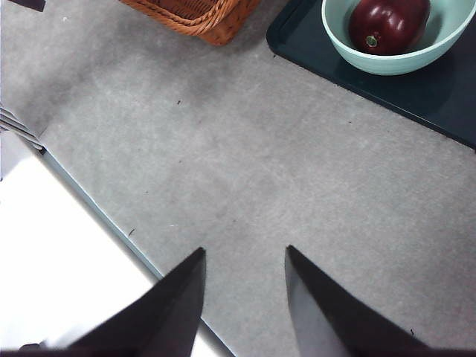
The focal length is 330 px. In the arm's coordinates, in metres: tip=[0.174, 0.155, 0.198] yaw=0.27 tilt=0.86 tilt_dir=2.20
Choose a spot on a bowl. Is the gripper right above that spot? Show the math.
Bowl: at (387, 63)
Where the gripper would land: (324, 296)
Error right in the image ≈ 0.073 m
Error up in the image ≈ 0.169 m
Image right, in the arm's axes = (cos(yaw), sin(yaw)) = (cos(0.27), sin(0.27)) = (0.964, 0.267)
Image up, in the arm's axes = (-sin(yaw), cos(yaw)) = (-0.267, 0.964)
Move = error right * image right + error up * image up = 0.073 * (0.964, 0.267) + 0.169 * (-0.267, 0.964) = (0.025, 0.182) m
Goal = tip + move = (0.174, 0.155) + (0.025, 0.182) = (0.199, 0.337) m
Distance to move = sqrt(0.025^2 + 0.182^2) = 0.184 m
Lined up (within 0.02 m)? 0.184 >= 0.02, so no
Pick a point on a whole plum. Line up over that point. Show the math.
Whole plum: at (388, 24)
Where the gripper would land: (324, 296)
Error right in the image ≈ 0.079 m
Error up in the image ≈ 0.207 m
Image right, in the arm's axes = (cos(yaw), sin(yaw)) = (cos(0.27), sin(0.27)) = (0.964, 0.267)
Image up, in the arm's axes = (-sin(yaw), cos(yaw)) = (-0.267, 0.964)
Move = error right * image right + error up * image up = 0.079 * (0.964, 0.267) + 0.207 * (-0.267, 0.964) = (0.021, 0.221) m
Goal = tip + move = (0.174, 0.155) + (0.021, 0.221) = (0.195, 0.376) m
Distance to move = sqrt(0.021^2 + 0.221^2) = 0.222 m
Lined up before the move (within 0.02 m)? 0.222 >= 0.02, so no
